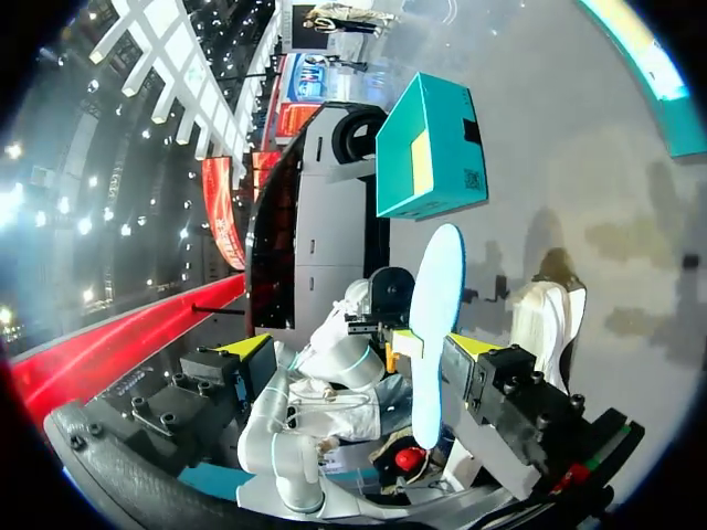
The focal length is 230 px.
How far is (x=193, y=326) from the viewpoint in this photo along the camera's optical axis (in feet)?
18.294

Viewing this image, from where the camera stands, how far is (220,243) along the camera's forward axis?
20.295 ft

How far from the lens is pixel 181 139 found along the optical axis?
15.386ft

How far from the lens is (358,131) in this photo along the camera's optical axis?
272.2cm

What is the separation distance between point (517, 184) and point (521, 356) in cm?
39.5

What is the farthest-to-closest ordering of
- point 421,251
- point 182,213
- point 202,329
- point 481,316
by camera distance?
point 202,329 > point 182,213 > point 421,251 > point 481,316

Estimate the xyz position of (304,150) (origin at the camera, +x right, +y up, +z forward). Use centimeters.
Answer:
(-62.3, 125.8, 258.3)

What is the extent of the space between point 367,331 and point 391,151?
658mm

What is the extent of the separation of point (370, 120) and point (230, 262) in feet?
18.944

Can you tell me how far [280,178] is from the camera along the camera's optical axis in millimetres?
2551

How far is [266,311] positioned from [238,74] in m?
8.302

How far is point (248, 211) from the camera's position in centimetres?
633.5

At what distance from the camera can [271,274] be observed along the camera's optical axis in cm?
261.6

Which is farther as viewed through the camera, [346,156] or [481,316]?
[346,156]

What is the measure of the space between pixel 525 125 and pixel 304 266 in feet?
8.186

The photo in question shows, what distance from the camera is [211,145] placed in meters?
5.983

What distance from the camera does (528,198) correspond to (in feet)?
1.041

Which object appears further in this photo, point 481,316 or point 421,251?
point 421,251

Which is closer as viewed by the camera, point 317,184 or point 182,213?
point 317,184

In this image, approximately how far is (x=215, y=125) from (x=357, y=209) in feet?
22.131

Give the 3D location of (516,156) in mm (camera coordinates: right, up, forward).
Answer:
(297, 183, 331)

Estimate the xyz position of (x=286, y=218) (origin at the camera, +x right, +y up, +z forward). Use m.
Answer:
(-0.809, 0.431, 2.629)

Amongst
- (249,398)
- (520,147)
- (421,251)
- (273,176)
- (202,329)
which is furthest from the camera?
(202,329)
